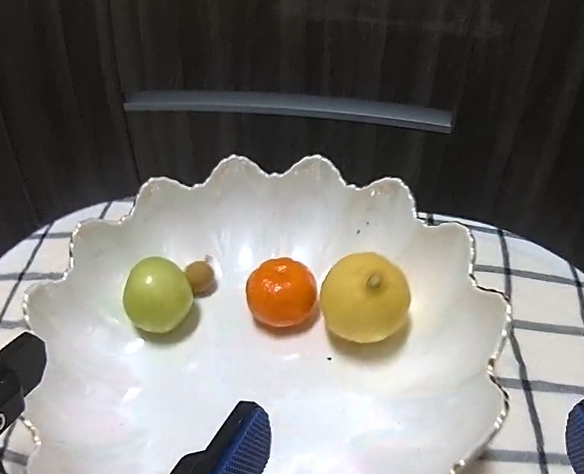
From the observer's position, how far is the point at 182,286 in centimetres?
29.0

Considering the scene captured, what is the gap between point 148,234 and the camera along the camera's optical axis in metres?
0.329

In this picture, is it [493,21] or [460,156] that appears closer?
[493,21]

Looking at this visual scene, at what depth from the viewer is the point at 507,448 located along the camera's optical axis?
0.738 feet

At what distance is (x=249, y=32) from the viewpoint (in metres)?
0.665

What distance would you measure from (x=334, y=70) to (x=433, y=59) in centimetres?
15.1

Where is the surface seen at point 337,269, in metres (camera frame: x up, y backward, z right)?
(-0.019, -0.263, 0.026)

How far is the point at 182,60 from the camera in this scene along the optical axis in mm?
723

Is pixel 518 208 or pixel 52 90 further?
pixel 52 90

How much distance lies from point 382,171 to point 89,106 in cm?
58.6

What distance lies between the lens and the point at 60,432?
21.7 cm

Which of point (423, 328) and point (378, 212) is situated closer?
point (423, 328)

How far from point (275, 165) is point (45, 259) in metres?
0.487

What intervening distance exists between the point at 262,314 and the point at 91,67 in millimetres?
707

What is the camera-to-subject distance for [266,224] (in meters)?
0.346

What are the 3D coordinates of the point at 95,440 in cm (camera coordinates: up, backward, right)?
(-11.1, -23.4, -12.3)

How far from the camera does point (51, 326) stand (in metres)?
0.261
